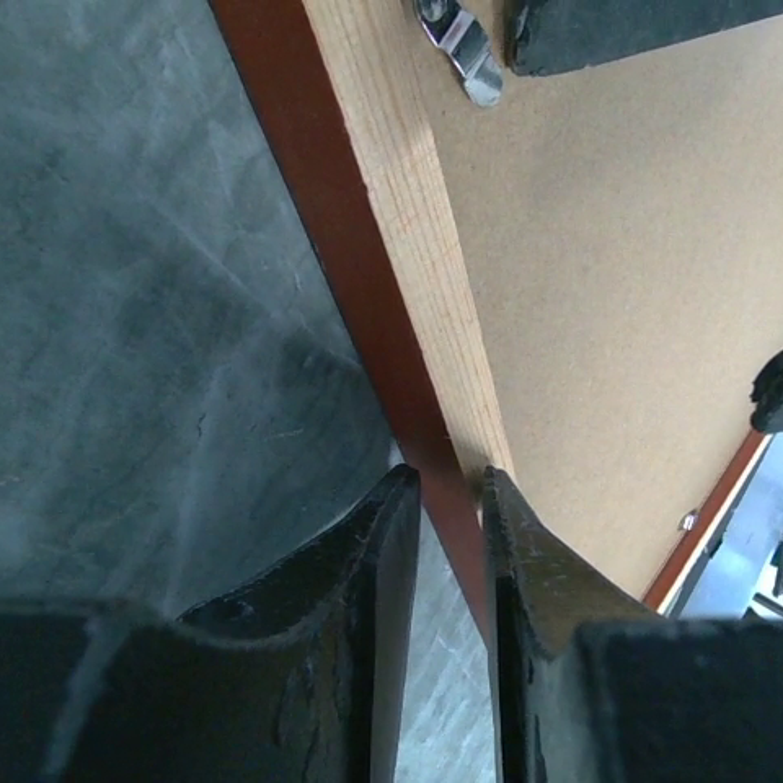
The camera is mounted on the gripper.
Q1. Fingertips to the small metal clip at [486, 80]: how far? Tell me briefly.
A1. About 77 millimeters straight-line.

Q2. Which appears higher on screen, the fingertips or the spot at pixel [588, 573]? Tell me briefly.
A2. In the image, the fingertips appear higher than the spot at pixel [588, 573].

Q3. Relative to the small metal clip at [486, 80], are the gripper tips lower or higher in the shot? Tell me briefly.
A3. The gripper tips are lower in the shot.

